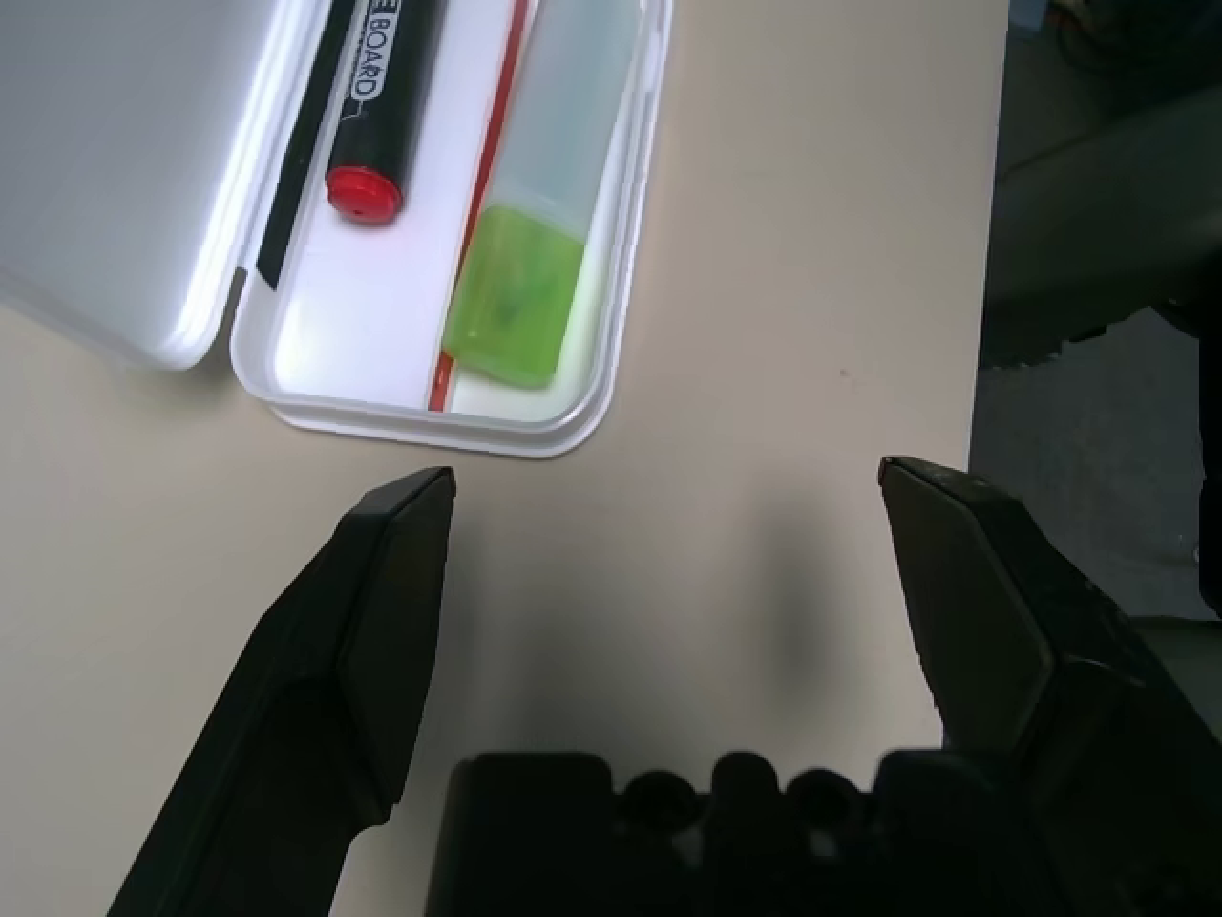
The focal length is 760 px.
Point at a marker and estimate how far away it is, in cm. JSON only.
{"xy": [388, 86], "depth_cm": 18.3}
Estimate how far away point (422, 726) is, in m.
0.164
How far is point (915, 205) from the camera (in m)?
0.194
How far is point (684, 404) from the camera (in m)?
0.181
